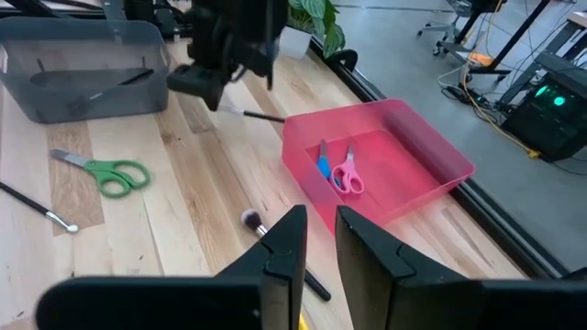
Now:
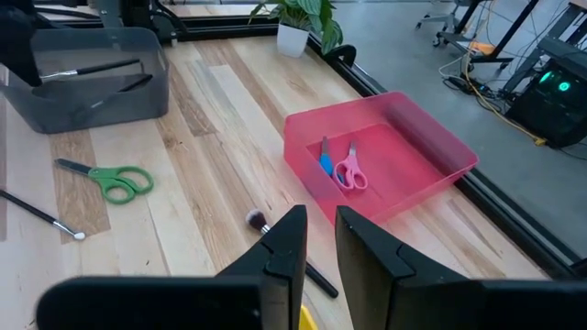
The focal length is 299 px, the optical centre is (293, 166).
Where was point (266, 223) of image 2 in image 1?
[261, 223]
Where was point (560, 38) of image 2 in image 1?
[557, 53]
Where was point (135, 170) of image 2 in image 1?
[132, 165]
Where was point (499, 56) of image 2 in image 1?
[497, 68]
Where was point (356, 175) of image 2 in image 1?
[353, 179]
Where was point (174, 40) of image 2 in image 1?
[177, 36]
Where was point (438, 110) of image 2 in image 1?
[436, 118]
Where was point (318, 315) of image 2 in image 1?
[311, 319]
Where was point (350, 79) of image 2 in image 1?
[351, 83]
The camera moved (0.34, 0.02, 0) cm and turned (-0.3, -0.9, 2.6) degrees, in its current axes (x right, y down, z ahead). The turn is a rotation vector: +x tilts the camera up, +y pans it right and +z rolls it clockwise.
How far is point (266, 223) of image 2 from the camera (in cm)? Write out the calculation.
In image 1: (261, 223)
Lens distortion: small
Without the rotation = (261, 223) rotated by (0.3, 0.9, -2.6) degrees = (268, 223)
Shift in x = 268 - 266 = 2 px, too small to triangulate
Depth ≈ 37.0 cm
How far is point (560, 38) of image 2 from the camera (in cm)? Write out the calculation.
In image 1: (557, 53)
Lens distortion: small
Without the rotation = (557, 53) rotated by (0.3, 0.9, -2.6) degrees = (560, 37)
Shift in y = 37 - 38 = -1 px, too small to triangulate
Depth ≈ 242.1 cm
